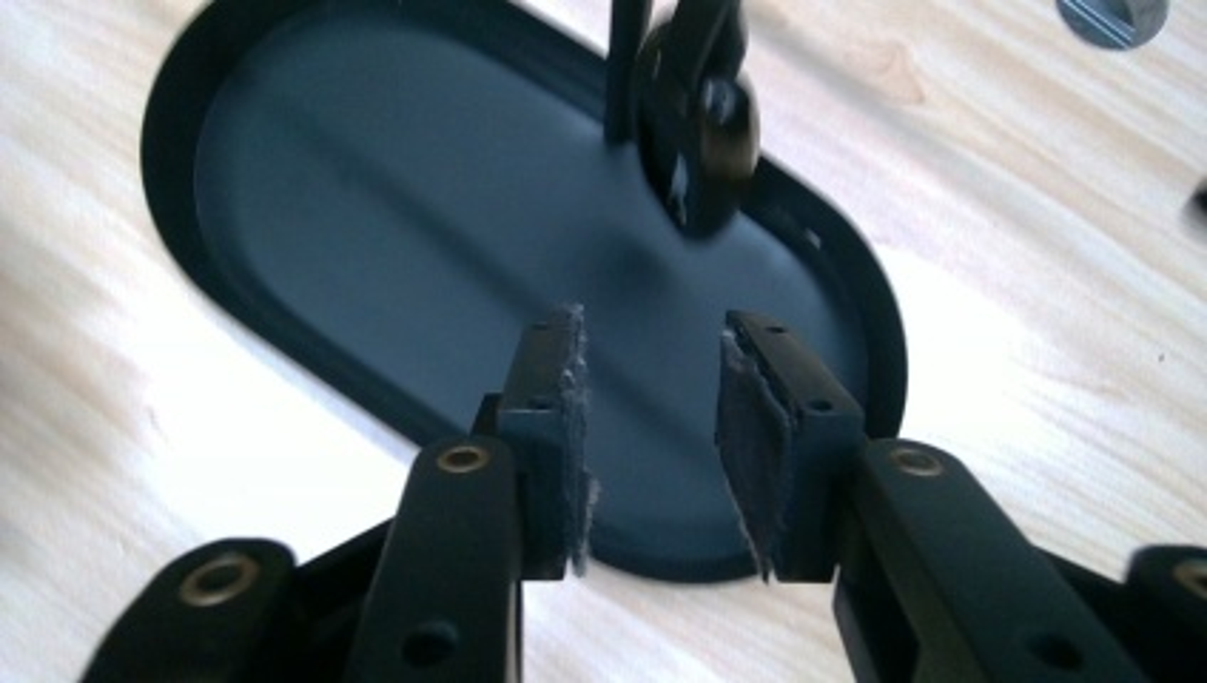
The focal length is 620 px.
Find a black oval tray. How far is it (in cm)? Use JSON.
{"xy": [397, 197], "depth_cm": 24.9}
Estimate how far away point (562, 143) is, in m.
0.252
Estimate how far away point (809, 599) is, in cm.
23.6
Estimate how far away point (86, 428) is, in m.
0.238
